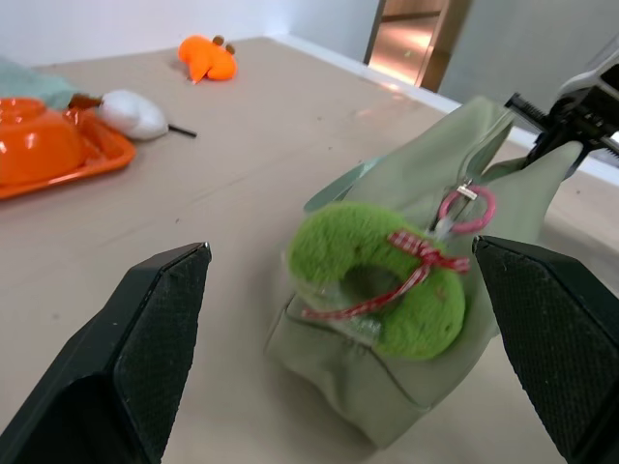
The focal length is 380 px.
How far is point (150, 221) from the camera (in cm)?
33.5
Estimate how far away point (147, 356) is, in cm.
6.5
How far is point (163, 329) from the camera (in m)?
0.072
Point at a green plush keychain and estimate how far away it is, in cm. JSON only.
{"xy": [349, 242], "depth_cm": 15.3}
